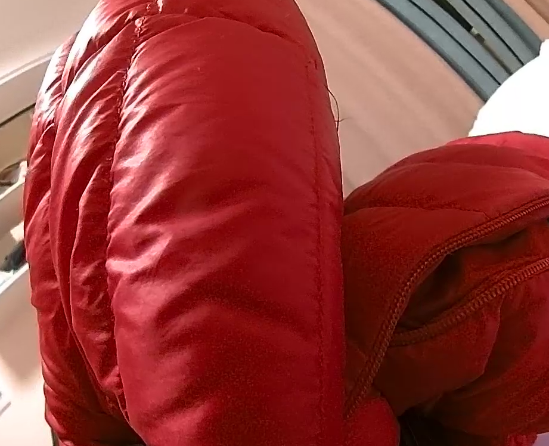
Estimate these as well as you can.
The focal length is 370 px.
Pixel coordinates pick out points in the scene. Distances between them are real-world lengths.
the spot at 433,382 → the spot at 194,402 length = 5.5 cm
the spot at 199,154 observed depth = 7.0 cm
the spot at 492,275 z distance from camera = 6.8 cm
the spot at 393,242 depth from viewpoint = 7.5 cm
nearest to cam (the spot at 433,382|the spot at 42,160) = The spot at 433,382
the spot at 194,402 camera distance = 5.7 cm
the spot at 309,353 distance from viewpoint = 6.2 cm
